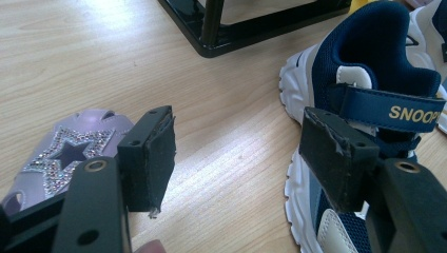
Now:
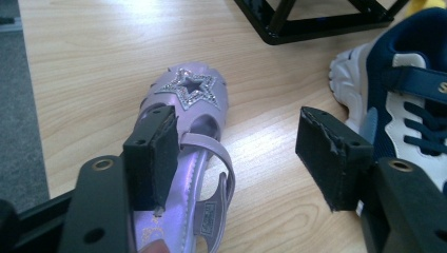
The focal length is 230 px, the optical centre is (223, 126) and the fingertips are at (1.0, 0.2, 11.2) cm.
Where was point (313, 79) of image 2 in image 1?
[261, 93]
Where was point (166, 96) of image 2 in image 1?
[29, 179]
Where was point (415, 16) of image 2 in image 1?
[358, 14]
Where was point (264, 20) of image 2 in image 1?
[195, 30]
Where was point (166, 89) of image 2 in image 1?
[33, 165]
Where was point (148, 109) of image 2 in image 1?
[8, 198]
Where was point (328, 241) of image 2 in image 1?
out of view
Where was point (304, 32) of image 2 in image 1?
[247, 36]
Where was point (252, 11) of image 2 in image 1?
[182, 19]
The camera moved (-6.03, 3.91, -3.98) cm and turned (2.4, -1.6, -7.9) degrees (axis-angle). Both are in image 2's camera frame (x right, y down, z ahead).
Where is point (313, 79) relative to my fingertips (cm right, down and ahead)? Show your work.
In image 1: (261, 93)
Lens distortion: small
Corrected for the turn = (261, 93) rotated by (-2.4, 1.6, 7.9) degrees = (271, 109)
Parallax in x = 271 - 313 = -42 px
Pixels from centre = 271 - 223 = 48 px
Depth = (focal length * move right - pixels from centre * move ahead) / parallax = (230 * (-6.03) - 48 * (-3.98)) / (-42) = (-1386.9 - (-191.04)) / (-42) = -1195.86 / (-42) = 28.5 cm
Right of the camera = (x - centre x) * depth / focal length = (313 - 223) * 28.5 / 230 = 11.2 cm
Down from the camera = (y - centre y) * depth / focal length = (79 - 126) * 28.5 / 230 = -5.8 cm
From the fingertips = (right, down, depth) - fingertips = (11.2, -5.8, 28.5) - (1.0, 0.2, 11.2) = (10.2, -6.0, 17.3) cm
Between the fingers? no
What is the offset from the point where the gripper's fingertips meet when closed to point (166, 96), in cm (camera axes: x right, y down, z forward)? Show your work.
In image 1: (29, 179)
Lens distortion: small
Corrected for the turn = (29, 179) rotated by (-2.4, 1.6, 7.9) degrees = (32, 161)
Parallax in x = 32 - 166 = -134 px
Pixels from centre = 32 - 223 = -191 px
Depth = (focal length * move right - pixels from centre * move ahead) / parallax = (230 * (-6.03) - (-191) * (-3.98)) / (-134) = (-1386.9 - 760.18) / (-134) = -2147.08 / (-134) = 16.0 cm
Right of the camera = (x - centre x) * depth / focal length = (166 - 223) * 16.0 / 230 = -4.0 cm
Down from the camera = (y - centre y) * depth / focal length = (96 - 126) * 16.0 / 230 = -2.1 cm
From the fingertips = (right, down, depth) - fingertips = (-4.0, -2.1, 16.0) - (1.0, 0.2, 11.2) = (-5.0, -2.3, 4.8) cm
Between the fingers? no
